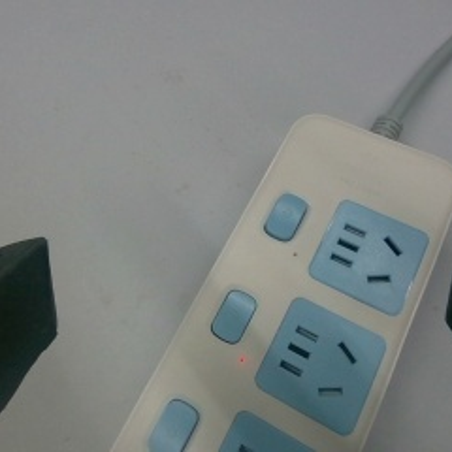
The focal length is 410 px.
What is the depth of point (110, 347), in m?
0.173
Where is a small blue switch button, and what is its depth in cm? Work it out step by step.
Location: (238, 306)
Endpoints: (222, 339), (245, 294)
Span in the image = sqrt((245 - 222)^2 + (339 - 294)^2) = 51 px
Real span ≈ 1.8 cm
Depth = focal length * real span / span in the image = 410 * 1.8 / 51 = 14.5 cm
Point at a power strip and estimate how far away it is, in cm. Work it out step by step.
Location: (268, 383)
Endpoints: (212, 269), (392, 368)
Span in the image = sqrt((392 - 212)^2 + (368 - 269)^2) = 205 px
Real span ≈ 6.8 cm
Depth = focal length * real span / span in the image = 410 * 6.8 / 205 = 13.6 cm
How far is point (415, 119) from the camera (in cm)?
19.6
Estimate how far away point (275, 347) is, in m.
0.138
